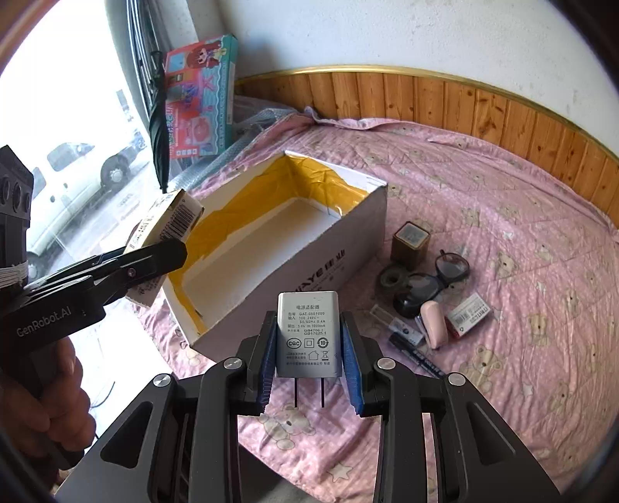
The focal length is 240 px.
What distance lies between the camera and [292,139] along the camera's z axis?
0.71 metres

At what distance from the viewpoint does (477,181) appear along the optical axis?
1.499ft

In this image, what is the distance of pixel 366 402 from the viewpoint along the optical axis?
6.3 centimetres

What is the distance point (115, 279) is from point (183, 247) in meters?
0.05

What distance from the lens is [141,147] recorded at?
3.39 metres

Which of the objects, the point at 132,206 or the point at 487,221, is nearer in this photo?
the point at 487,221

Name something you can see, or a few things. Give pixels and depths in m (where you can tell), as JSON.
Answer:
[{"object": "grey power adapter", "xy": [308, 334], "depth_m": 0.105}, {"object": "toy box", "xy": [201, 96], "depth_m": 0.661}, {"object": "pink bedsheet", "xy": [522, 232]}, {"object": "small brown cube box", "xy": [411, 244], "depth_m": 0.321}]

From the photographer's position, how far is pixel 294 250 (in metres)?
0.42

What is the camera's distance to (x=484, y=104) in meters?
0.40

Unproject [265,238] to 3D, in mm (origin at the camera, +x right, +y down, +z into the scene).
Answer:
(-79, -34, 449)

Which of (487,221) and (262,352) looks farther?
(487,221)

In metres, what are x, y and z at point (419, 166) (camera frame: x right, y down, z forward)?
(0.282, -0.223, 0.517)

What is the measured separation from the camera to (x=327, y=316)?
4.26 inches

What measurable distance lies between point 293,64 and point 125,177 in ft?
13.63

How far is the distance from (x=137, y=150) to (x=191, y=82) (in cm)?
406.7

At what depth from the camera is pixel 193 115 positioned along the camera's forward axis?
69.6 centimetres

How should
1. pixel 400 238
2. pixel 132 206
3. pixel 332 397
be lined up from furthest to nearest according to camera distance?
pixel 132 206
pixel 400 238
pixel 332 397

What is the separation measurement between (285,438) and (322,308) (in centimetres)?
22.4
